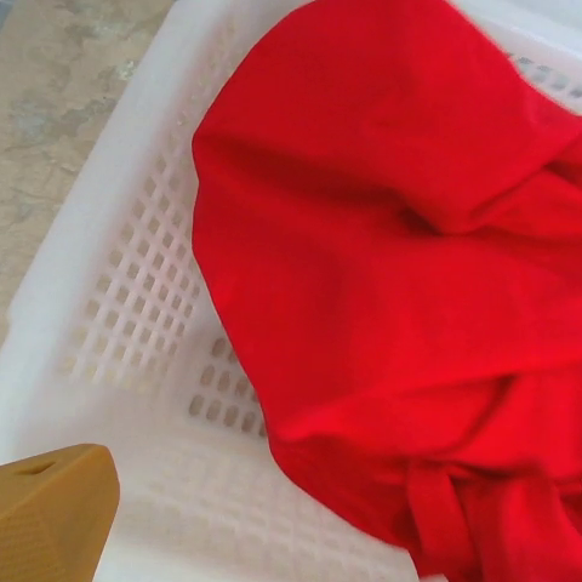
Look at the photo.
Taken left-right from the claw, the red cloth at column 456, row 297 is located 4.3cm to the right.
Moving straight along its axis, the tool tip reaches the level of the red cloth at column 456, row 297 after 9.5cm.
